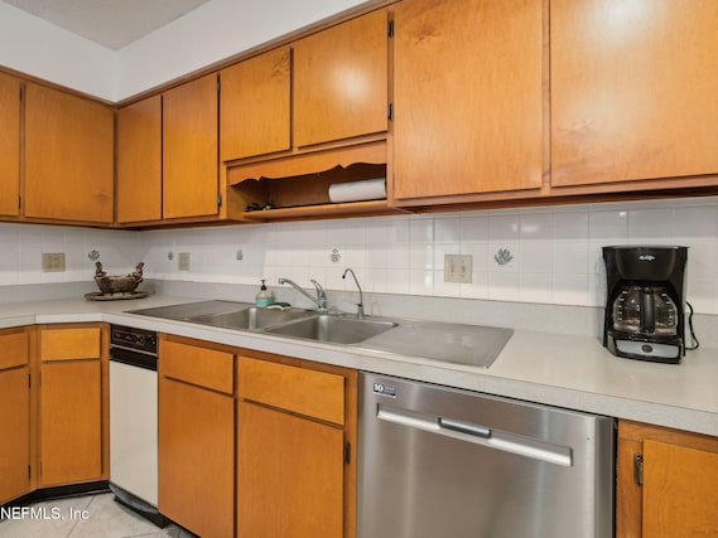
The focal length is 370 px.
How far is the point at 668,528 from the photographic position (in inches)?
29.9

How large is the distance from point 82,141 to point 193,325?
4.79ft

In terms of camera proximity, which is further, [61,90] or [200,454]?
[61,90]

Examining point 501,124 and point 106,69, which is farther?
point 106,69

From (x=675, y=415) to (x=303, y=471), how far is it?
99 cm

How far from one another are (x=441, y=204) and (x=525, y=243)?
385 mm

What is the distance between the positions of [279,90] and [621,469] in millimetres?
1698

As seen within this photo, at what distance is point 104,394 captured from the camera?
5.76 feet

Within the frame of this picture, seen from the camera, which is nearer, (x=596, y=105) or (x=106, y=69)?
(x=596, y=105)

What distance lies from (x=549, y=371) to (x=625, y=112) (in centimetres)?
72

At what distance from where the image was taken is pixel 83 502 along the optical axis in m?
1.76

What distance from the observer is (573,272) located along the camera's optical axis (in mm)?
1344

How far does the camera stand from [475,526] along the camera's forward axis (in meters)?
0.92

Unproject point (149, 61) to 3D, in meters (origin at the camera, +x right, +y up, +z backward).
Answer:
(-1.17, 1.17, -2.06)

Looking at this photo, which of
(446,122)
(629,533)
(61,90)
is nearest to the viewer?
(629,533)

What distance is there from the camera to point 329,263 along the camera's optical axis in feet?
6.11

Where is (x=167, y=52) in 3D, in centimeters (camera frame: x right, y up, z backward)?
(-104, 117, -198)

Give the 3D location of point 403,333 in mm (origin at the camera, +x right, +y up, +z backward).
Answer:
(162, -238, -1373)

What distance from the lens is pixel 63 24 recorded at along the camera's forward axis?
6.52 feet

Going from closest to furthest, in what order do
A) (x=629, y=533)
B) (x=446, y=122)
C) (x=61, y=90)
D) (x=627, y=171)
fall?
(x=629, y=533)
(x=627, y=171)
(x=446, y=122)
(x=61, y=90)

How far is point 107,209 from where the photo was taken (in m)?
2.19

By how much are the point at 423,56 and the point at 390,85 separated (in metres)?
0.14

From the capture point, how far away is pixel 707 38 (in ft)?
3.04
